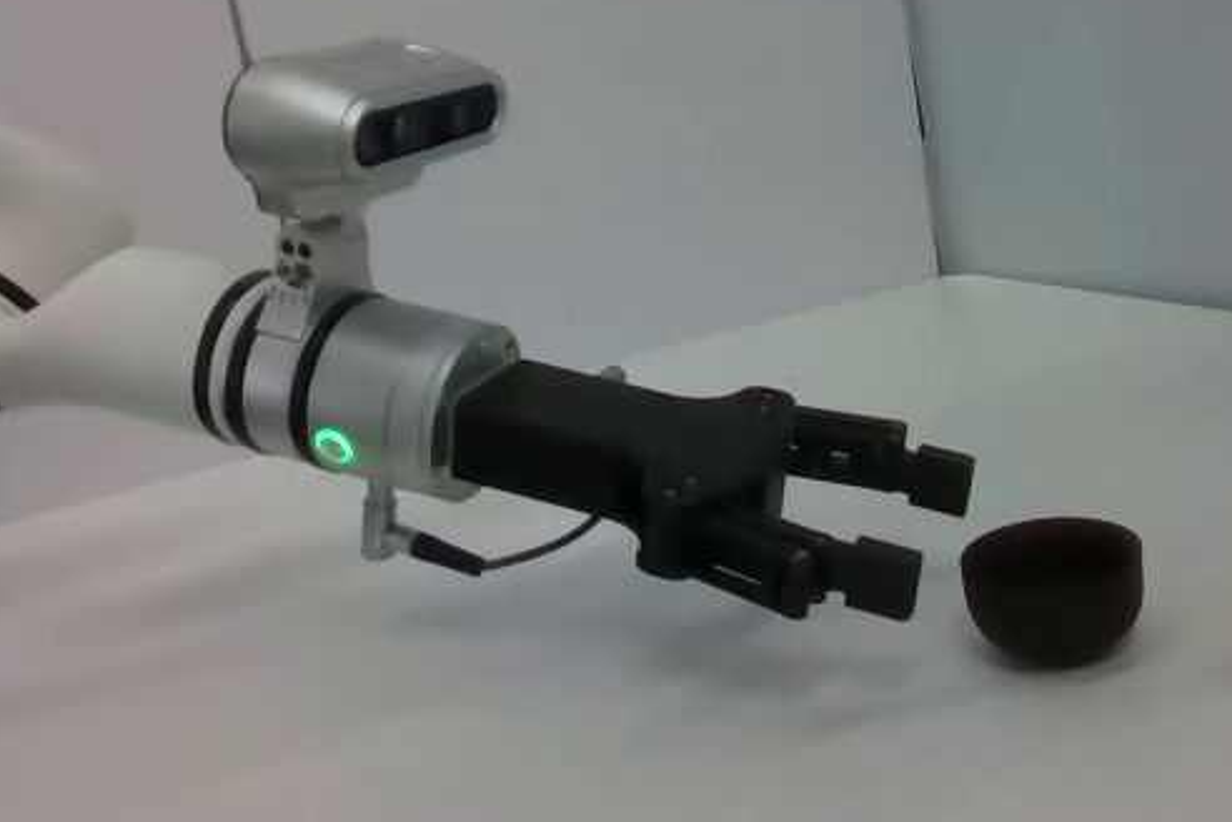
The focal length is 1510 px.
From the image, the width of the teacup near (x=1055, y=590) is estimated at 49 millimeters.
